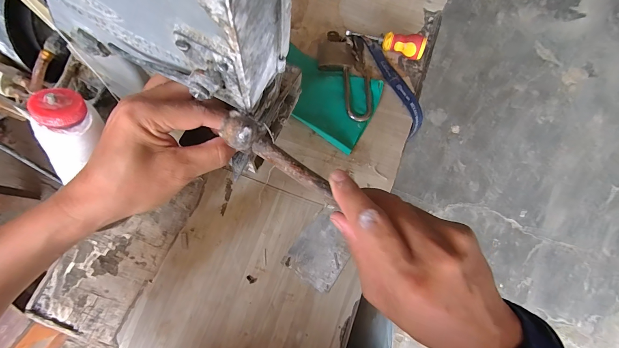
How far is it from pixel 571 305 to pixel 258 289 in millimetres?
952

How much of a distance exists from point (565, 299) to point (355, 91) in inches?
35.51

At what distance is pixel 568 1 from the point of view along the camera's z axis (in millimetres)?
1119

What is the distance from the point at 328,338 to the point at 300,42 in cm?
41.6

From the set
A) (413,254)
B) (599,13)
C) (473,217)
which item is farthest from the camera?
(599,13)

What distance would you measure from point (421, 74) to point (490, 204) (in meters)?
0.620

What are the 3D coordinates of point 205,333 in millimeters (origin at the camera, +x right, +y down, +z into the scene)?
(-119, 182, 330)

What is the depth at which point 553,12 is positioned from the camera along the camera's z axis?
1.118 m

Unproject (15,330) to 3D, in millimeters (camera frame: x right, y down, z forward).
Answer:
(-382, 204, 376)

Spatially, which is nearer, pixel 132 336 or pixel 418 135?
pixel 132 336

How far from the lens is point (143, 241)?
35.7 centimetres

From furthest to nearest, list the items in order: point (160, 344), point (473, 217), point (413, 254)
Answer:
point (473, 217)
point (160, 344)
point (413, 254)

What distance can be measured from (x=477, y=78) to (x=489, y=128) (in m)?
0.185

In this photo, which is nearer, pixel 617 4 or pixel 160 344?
pixel 160 344

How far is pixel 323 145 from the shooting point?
1.333ft

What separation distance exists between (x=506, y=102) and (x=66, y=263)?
1203 mm

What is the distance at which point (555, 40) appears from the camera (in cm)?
107.1

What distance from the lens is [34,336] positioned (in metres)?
0.411

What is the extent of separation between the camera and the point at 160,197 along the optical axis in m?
0.199

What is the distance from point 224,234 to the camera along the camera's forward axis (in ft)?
1.189

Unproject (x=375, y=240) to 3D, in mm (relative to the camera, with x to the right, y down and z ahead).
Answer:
(36, 37, 159)

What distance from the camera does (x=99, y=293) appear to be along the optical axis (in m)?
0.335

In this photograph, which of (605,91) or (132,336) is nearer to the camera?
(132,336)
